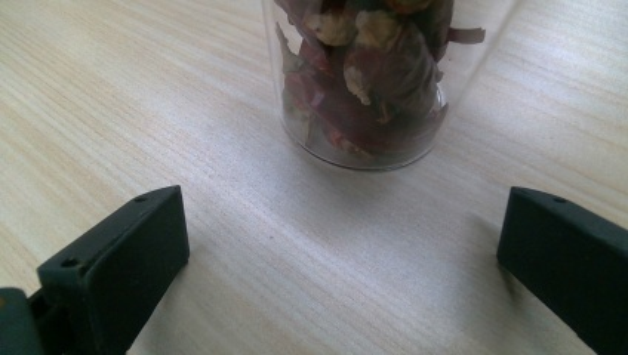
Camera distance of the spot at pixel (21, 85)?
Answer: 128 mm
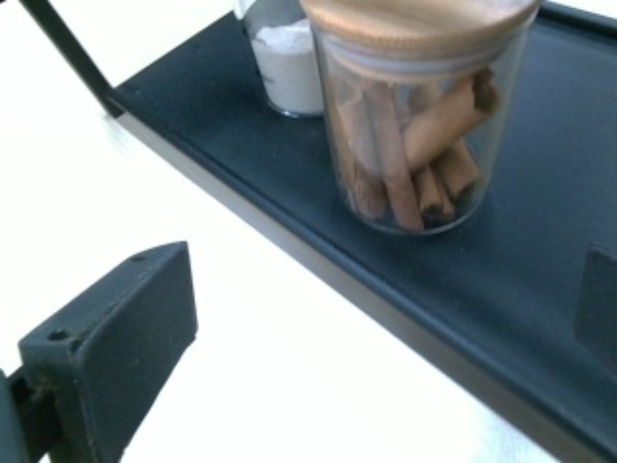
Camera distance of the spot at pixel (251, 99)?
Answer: 226 mm
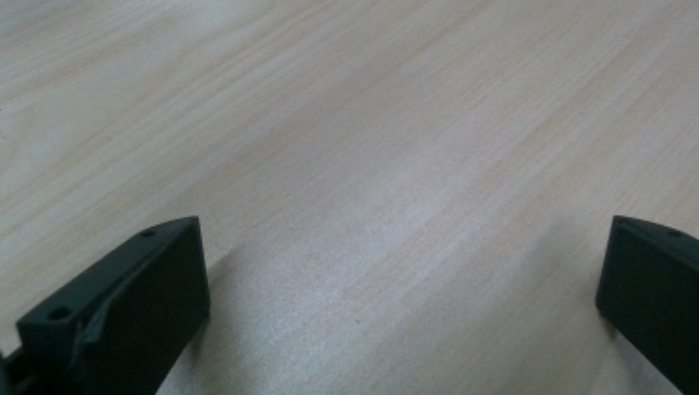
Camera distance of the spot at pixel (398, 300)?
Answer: 100 mm
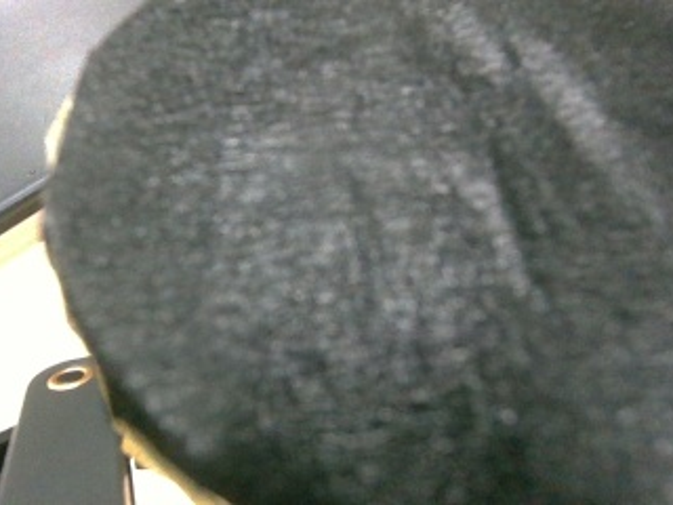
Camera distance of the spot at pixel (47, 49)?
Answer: 212 mm
